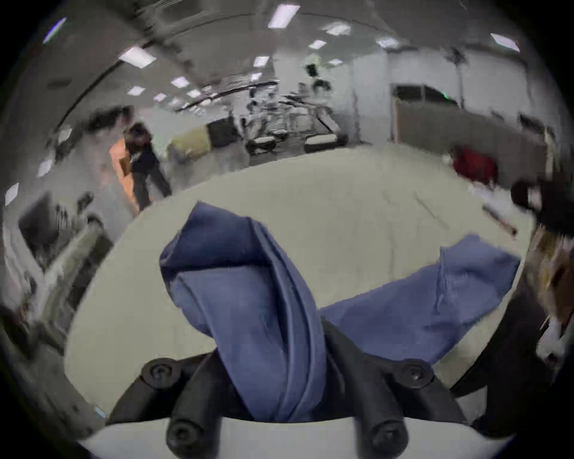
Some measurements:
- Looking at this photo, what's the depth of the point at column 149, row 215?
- 80.0 cm
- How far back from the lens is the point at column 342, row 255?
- 30.5 cm
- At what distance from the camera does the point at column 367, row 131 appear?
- 263.6 cm
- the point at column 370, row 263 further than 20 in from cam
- No
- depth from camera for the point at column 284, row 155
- 299.8 cm
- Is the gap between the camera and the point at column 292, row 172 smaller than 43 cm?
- No
